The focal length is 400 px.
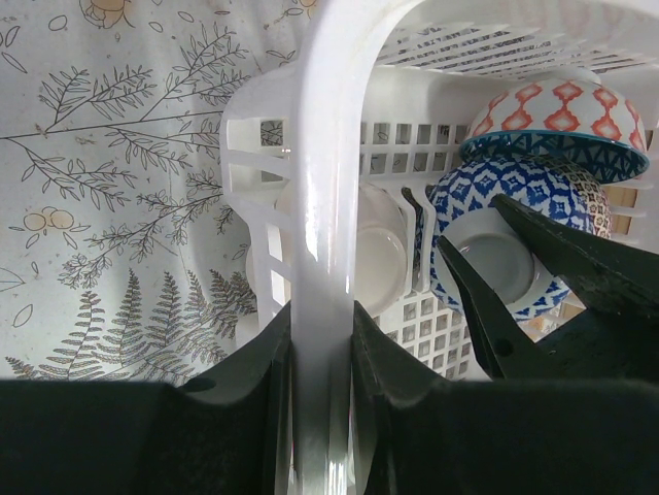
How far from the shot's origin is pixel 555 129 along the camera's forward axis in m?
0.220

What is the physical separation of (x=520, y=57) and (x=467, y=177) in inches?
2.79

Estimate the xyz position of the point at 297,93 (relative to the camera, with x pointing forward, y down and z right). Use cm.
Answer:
(9.1, -3.7, -0.8)

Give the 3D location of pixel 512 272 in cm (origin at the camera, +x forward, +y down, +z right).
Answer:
(22.4, 1.1, 10.1)

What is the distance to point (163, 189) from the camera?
20.8cm

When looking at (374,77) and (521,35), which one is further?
(374,77)

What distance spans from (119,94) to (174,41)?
0.037 meters

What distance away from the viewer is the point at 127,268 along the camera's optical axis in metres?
0.208

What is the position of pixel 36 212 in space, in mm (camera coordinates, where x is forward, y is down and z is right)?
(180, -19, -134)

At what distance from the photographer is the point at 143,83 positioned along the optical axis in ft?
0.623

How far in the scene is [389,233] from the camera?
20.4 cm

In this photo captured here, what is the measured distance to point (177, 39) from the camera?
0.193m

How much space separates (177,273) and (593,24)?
9.04 inches

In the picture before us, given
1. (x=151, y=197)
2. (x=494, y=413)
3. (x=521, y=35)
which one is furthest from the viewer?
(x=151, y=197)

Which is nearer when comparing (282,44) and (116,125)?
(116,125)

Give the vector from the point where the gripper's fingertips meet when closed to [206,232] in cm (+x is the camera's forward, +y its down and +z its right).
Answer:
(7.7, -3.1, -6.7)

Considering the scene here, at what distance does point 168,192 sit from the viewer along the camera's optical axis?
20.9 cm

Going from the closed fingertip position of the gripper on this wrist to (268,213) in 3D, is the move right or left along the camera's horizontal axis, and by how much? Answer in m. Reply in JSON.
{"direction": "left", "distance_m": 0.022}

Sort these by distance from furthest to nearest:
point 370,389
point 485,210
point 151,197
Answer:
point 485,210
point 151,197
point 370,389

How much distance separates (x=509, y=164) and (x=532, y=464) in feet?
0.789

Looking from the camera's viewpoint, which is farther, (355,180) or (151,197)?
(151,197)

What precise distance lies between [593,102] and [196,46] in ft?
0.704

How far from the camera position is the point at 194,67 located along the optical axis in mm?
200

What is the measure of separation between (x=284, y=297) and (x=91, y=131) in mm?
118

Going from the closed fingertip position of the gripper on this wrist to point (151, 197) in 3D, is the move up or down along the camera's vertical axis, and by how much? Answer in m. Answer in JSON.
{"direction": "up", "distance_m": 0.048}

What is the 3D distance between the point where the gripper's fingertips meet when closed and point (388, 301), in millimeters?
76

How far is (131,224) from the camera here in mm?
204
